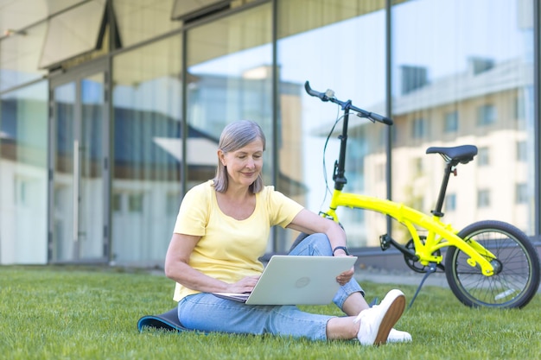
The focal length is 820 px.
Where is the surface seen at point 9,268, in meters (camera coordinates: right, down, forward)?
(-3.08, 1.04, 9.67)

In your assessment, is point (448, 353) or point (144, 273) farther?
point (144, 273)

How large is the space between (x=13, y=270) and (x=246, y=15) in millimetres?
3796

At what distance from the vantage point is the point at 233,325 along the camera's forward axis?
3166 millimetres

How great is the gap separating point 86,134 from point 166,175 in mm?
2038

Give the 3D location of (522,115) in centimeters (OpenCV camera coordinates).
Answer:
(216, -56, 704)

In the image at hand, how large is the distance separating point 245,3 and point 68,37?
398 centimetres

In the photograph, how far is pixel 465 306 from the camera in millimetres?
4551

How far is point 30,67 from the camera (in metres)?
13.5

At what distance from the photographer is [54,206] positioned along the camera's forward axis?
42.8 ft

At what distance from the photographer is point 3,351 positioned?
2.70m

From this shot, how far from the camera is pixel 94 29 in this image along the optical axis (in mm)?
11688

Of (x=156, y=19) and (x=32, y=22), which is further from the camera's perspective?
(x=32, y=22)

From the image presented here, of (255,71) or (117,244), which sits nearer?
(255,71)

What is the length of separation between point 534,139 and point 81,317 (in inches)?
177

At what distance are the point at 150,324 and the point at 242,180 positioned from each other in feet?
2.29

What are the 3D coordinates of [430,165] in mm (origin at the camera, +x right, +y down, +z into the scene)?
(1494, -137, 7656)

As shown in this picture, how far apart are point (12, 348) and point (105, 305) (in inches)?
68.2

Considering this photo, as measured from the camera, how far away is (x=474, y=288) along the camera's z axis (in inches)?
179

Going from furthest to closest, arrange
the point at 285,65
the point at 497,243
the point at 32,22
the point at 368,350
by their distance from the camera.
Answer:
the point at 32,22 > the point at 285,65 > the point at 497,243 > the point at 368,350

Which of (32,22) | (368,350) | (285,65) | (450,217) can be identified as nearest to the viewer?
(368,350)

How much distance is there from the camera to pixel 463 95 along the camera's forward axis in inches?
292

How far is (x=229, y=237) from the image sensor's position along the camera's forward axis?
128 inches
